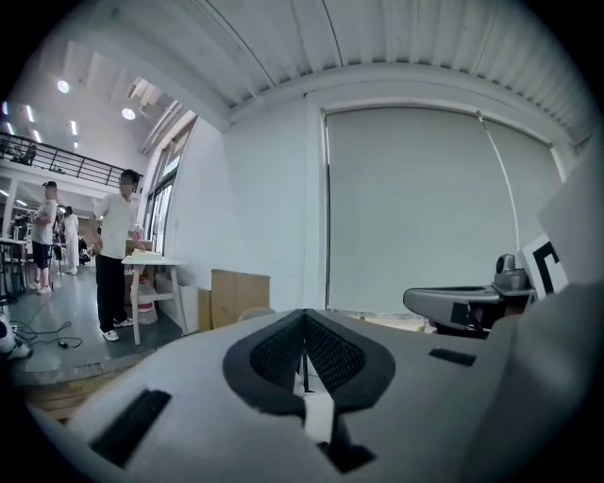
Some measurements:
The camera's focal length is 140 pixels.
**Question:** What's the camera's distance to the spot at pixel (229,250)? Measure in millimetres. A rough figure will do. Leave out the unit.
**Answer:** 1151

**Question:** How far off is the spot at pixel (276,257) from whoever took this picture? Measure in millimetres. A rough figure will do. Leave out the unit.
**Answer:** 975

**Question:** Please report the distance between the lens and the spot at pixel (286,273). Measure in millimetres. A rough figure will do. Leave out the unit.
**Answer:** 936

